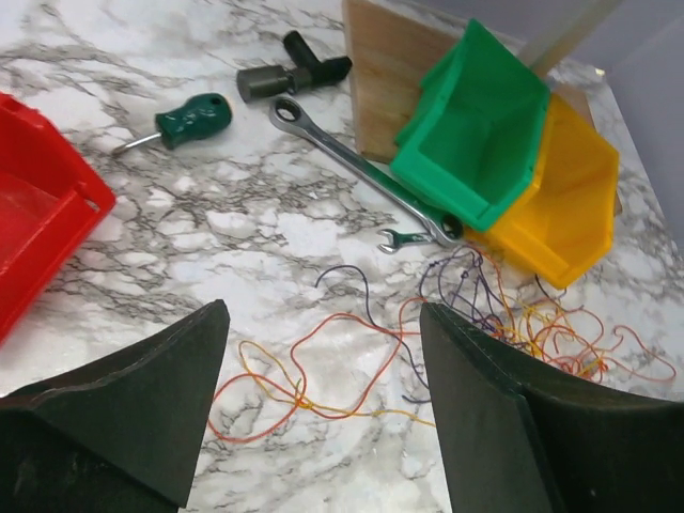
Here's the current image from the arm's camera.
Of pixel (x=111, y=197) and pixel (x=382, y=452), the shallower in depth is pixel (x=111, y=197).
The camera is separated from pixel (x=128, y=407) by 8.3 cm.
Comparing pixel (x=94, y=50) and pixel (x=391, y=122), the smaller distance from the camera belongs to pixel (x=94, y=50).
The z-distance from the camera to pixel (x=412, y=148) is 38.1 cm.
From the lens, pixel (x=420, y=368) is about 37.6 cm away.
